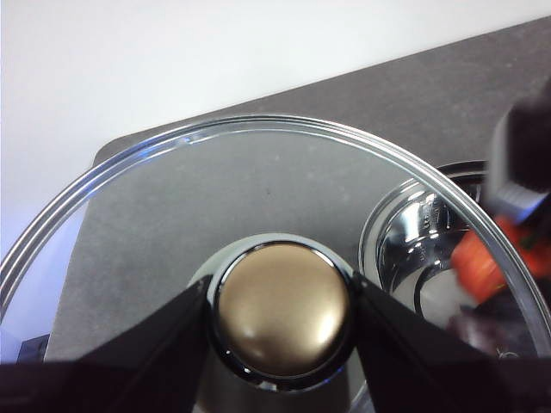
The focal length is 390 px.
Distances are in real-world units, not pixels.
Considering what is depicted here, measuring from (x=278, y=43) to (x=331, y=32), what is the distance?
0.350 feet

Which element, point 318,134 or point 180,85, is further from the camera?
point 180,85

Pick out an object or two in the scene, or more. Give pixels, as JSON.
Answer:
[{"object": "glass lid", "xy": [172, 206]}, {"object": "pumpkin", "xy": [482, 263]}]

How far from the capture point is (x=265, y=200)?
64.0 centimetres

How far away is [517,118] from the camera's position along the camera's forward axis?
23.0cm

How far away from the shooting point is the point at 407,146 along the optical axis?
65.1 centimetres

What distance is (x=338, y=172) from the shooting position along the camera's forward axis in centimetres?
64.6

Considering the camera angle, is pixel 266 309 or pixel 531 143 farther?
pixel 531 143

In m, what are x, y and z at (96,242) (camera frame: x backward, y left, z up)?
(-0.660, 0.311, -0.059)

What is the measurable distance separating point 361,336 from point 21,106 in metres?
0.876

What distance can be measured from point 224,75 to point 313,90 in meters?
0.189

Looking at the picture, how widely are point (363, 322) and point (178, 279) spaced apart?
0.498 meters

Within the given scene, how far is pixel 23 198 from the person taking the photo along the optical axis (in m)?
0.912

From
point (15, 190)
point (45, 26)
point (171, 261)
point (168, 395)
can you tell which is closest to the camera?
point (168, 395)

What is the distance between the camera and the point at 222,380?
0.112 m

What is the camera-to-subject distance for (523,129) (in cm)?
22.2

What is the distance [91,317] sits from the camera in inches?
21.93

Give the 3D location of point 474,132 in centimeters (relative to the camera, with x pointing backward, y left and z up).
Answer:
(-63.9, -31.3, 12.2)
